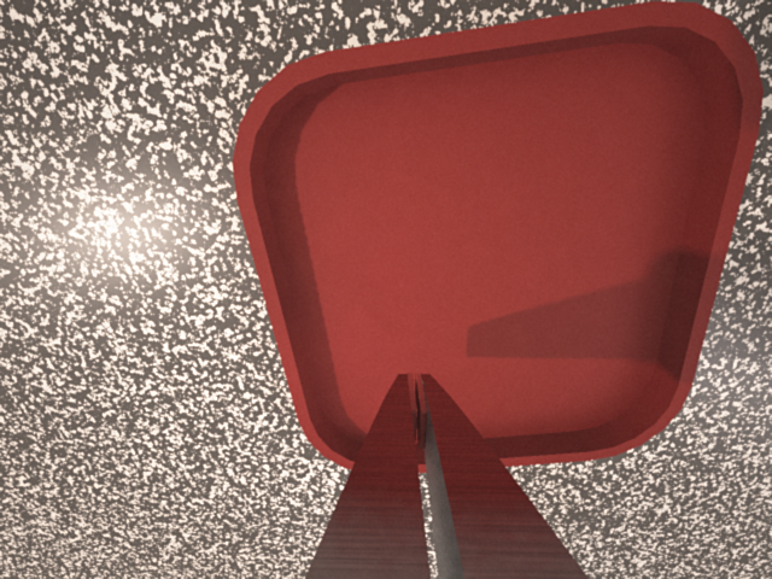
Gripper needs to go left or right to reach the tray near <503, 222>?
Right.
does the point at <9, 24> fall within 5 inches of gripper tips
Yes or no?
No.
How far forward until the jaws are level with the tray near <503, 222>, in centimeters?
2.9 centimeters.
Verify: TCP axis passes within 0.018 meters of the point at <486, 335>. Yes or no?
No.
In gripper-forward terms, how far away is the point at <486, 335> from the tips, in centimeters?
3.0 centimeters.
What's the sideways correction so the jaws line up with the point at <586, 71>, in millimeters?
59 millimeters right.
